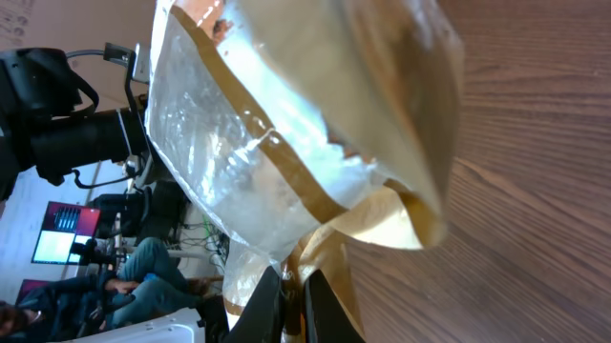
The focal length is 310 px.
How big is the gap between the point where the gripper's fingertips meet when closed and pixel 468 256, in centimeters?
30.9

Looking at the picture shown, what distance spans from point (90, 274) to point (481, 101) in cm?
246.4

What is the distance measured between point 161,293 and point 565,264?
1.862 meters

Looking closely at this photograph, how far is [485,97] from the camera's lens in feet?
1.210

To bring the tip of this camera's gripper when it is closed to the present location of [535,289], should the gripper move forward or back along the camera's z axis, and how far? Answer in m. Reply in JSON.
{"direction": "forward", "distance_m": 0.189}

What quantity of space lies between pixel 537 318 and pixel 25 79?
1.754ft

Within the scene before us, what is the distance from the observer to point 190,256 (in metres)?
3.009

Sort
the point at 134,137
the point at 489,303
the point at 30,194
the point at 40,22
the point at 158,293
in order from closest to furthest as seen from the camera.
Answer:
the point at 489,303, the point at 134,137, the point at 40,22, the point at 158,293, the point at 30,194

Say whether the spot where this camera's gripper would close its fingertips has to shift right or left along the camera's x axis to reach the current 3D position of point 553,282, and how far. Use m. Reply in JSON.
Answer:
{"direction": "right", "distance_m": 0.224}

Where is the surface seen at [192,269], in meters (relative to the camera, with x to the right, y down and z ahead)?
(-1.028, 0.923, 2.876)

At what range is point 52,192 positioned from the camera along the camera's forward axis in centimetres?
248.5

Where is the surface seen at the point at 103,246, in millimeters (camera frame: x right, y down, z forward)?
(-1404, 538, 2167)

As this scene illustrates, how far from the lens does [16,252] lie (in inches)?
97.41

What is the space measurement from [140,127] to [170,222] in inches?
141.20

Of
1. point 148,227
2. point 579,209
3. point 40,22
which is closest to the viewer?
point 579,209

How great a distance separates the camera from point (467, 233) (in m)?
0.345

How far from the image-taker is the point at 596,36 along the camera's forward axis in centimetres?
29.8

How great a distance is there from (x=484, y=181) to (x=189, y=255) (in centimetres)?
308.1

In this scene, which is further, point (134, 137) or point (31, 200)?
point (31, 200)

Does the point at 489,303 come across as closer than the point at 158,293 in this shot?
Yes

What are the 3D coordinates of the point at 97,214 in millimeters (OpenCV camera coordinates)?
(-1763, 385, 2645)

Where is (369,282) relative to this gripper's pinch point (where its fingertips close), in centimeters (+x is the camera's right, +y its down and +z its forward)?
(9.4, 12.3, 33.9)

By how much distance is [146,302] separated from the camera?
1650 mm

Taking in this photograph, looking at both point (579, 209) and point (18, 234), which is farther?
point (18, 234)

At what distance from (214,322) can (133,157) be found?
0.258 m

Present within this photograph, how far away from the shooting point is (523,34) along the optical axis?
35.1 cm

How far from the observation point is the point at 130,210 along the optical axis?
10.593 ft
